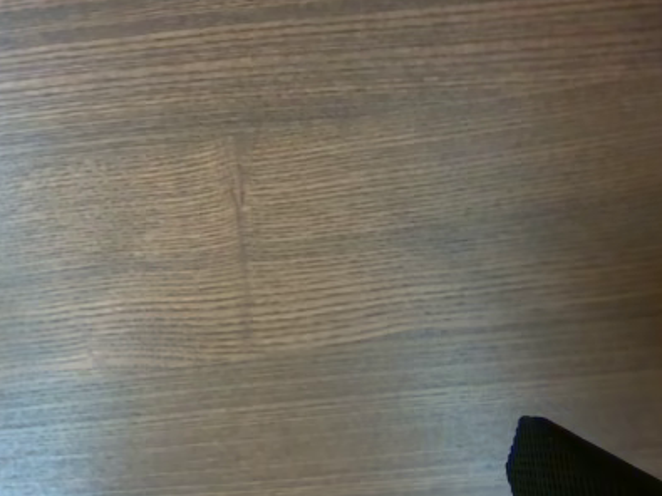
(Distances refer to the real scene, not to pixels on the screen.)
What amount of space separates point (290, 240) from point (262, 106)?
2.34 inches

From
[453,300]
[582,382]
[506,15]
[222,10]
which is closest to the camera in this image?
[222,10]

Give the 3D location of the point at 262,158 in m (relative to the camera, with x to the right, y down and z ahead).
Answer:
(-0.030, -0.038, 0.231)

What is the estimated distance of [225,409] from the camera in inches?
10.22

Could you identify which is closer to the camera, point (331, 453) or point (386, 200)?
point (386, 200)

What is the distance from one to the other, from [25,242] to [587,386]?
10.85 inches

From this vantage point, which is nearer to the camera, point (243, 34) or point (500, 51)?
point (243, 34)

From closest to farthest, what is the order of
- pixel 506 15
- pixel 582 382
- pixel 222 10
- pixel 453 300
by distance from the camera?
1. pixel 222 10
2. pixel 506 15
3. pixel 453 300
4. pixel 582 382

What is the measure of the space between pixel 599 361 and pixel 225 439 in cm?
18.6

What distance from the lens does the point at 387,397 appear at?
272 millimetres

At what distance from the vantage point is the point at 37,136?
0.695 ft

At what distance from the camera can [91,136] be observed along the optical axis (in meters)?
0.216

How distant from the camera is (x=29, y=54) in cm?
20.3

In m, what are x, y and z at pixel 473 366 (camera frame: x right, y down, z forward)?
(0.067, 0.057, 0.275)

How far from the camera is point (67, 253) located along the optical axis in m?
0.227

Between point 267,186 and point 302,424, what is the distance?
11.9 cm

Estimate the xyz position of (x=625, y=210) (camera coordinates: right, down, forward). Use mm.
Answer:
(131, -17, 266)

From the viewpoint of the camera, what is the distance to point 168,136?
0.222m

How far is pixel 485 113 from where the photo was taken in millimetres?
243

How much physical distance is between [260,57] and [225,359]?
0.136m

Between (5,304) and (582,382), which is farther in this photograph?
(582,382)

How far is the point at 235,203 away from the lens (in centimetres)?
23.4
